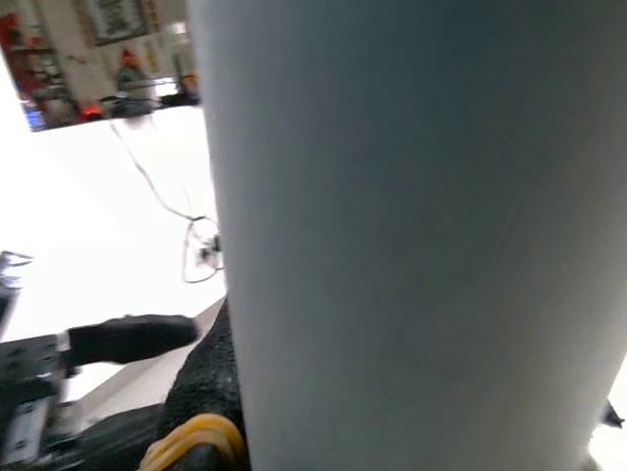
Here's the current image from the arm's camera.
Measured from the camera, the leg @ (429,240) is 4.4 cm away.
Measured from the camera, pixel (58,385) sits behind pixel (340,248) by 14.5 cm.
The picture puts pixel (258,338) at a depth of 5.9 cm.
Pixel (459,271) sits 4.5 cm from the camera.
Pixel (340,248) and the leg @ (429,240) are 1.0 cm apart.
Along the camera's viewing axis, pixel (515,303) is 4.6 cm out.
Pixel (588,41) appears at a camera distance of 3.7 cm.
